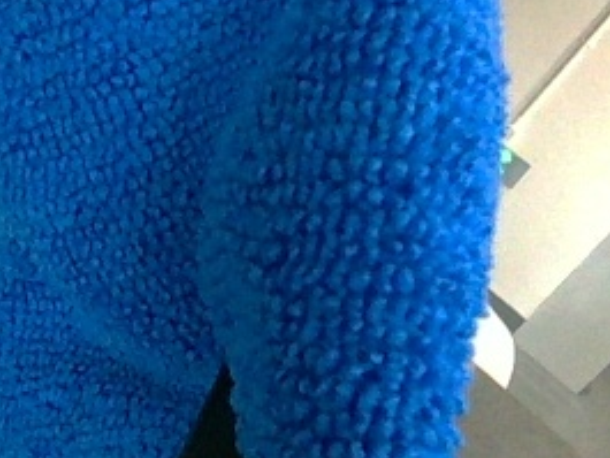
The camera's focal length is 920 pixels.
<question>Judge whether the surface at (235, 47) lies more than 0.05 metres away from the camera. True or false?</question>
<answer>True</answer>
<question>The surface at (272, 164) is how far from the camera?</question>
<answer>Looks like 0.073 metres.</answer>
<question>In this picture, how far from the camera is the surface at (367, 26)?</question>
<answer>Depth: 0.071 metres.</answer>
